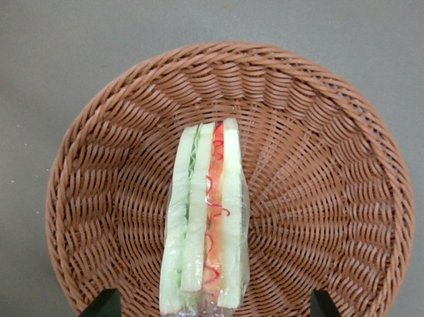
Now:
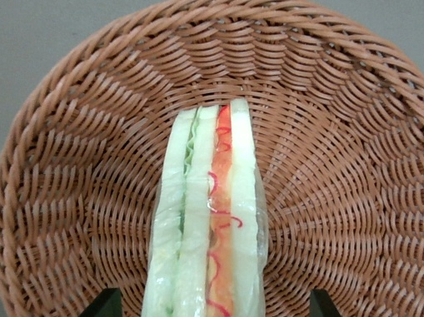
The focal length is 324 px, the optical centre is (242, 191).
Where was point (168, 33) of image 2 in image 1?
[176, 72]
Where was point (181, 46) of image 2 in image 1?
[185, 79]
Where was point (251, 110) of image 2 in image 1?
[240, 125]
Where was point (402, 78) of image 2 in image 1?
[353, 104]
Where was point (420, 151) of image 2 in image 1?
[369, 157]
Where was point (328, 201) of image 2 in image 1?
[302, 196]
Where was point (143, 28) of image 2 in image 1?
[158, 70]
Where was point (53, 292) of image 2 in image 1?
[91, 266]
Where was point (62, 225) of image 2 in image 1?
[96, 215]
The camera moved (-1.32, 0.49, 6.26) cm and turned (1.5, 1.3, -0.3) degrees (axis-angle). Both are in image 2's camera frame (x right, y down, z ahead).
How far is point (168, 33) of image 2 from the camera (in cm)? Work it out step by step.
In image 1: (176, 72)
Lens distortion: small
With the camera's turn undone = (176, 72) rotated by (-1.5, -1.3, 0.3) degrees = (170, 81)
Parallax in y = 81 - 33 = 48 px
Pixels from centre = 81 - 191 = -110 px
Depth = (focal length * move down - pixels from centre * move ahead) / parallax = (324 * 0.49 - (-110) * 6.26) / 48 = (158.76 - (-688.6)) / 48 = 847.36 / 48 = 17.7 cm
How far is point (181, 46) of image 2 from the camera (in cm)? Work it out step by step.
In image 1: (185, 79)
Lens distortion: small
With the camera's turn undone = (185, 79) rotated by (-1.5, -1.3, 0.3) degrees = (178, 88)
Parallax in y = 88 - 46 = 42 px
Pixels from centre = 88 - 191 = -103 px
Depth = (focal length * move down - pixels from centre * move ahead) / parallax = (324 * 0.49 - (-103) * 6.26) / 42 = (158.76 - (-644.78)) / 42 = 803.54 / 42 = 19.1 cm
